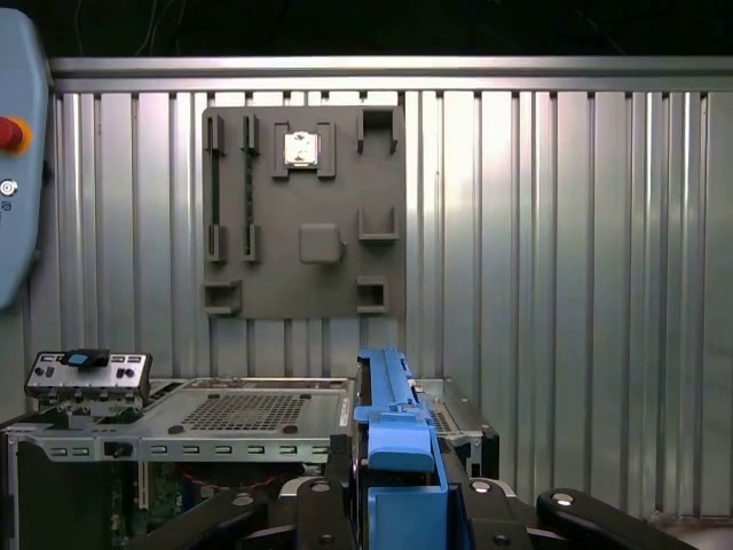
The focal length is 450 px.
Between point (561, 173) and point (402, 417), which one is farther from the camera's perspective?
point (561, 173)

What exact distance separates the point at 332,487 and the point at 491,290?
0.395 meters

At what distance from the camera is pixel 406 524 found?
4.57 inches

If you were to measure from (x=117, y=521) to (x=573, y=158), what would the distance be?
60.7 cm

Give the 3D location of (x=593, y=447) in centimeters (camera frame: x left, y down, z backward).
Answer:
(-24.4, 17.9, -48.3)

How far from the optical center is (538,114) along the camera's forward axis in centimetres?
47.4

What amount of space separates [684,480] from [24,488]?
614mm

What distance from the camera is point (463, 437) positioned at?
309 millimetres

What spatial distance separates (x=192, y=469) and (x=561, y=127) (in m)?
0.469

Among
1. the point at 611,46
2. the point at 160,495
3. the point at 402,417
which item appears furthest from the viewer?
the point at 611,46

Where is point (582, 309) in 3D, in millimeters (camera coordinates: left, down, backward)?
(-230, 31, -480)

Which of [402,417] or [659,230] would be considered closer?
[402,417]

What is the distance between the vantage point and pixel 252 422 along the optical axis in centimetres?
33.8

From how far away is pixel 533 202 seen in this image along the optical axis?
47.7 cm

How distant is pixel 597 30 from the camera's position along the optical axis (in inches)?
51.11

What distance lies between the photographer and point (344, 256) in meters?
0.469

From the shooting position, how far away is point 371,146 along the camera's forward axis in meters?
0.466

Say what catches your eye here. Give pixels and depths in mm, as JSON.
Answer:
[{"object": "grey fixture plate", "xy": [286, 287], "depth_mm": 469}, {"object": "carrier", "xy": [389, 411], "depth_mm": 145}]
